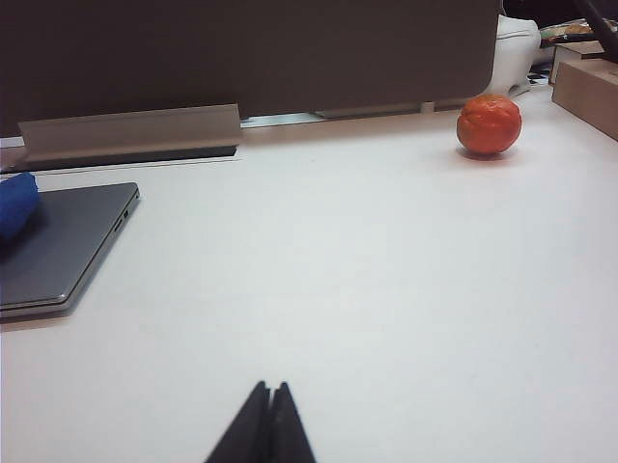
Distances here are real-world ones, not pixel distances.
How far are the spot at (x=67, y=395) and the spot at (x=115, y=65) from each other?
Roughly 57.7 centimeters

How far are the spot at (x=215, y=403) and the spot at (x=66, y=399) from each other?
Roughly 10.1 centimeters

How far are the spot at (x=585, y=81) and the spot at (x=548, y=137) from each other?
Roughly 12.6 centimeters

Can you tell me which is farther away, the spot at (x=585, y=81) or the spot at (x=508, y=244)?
The spot at (x=585, y=81)

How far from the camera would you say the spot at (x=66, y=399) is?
Roughly 28.8 centimeters

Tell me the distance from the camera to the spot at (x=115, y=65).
Roughly 70.4 centimeters

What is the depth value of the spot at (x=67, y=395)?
Roughly 29.1 centimeters

